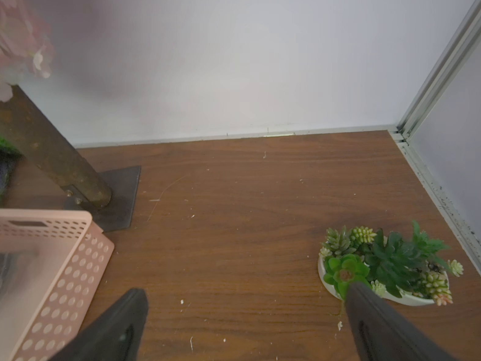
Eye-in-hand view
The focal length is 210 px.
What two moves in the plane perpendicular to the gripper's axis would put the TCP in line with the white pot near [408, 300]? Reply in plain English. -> The sideways and vertical offset from the gripper's axis to the white pot near [408, 300] is 214 mm right and 152 mm down.
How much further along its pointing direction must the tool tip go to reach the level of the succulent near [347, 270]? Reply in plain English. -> The approach-axis offset between the TCP and the succulent near [347, 270] is 117 mm.
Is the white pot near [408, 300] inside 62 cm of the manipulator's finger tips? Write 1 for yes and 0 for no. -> 1
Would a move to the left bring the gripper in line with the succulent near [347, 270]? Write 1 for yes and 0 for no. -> 0
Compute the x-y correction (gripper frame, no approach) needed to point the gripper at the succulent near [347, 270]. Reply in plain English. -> The in-plane displacement from the gripper axis to the succulent near [347, 270] amounts to 135 mm right and 117 mm down.
